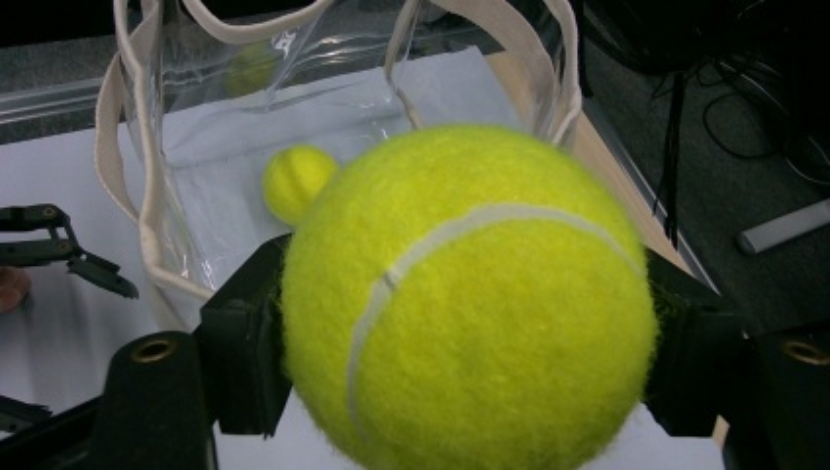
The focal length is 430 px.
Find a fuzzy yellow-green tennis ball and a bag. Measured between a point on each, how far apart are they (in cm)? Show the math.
Fuzzy yellow-green tennis ball: pixel (300, 169), depth ≈ 33.1 cm
Bag: pixel (333, 75), depth ≈ 44.1 cm
Offset in the image plane ≈ 11.5 cm
Depth offset = 44.1 - 33.1 = 11.0 cm
Distance = √(offset in the image plane² + depth offset²) = √(11.5² + 11.0²) = 15.9 cm
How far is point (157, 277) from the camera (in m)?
0.135
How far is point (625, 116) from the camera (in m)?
1.386
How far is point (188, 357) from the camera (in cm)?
6.3
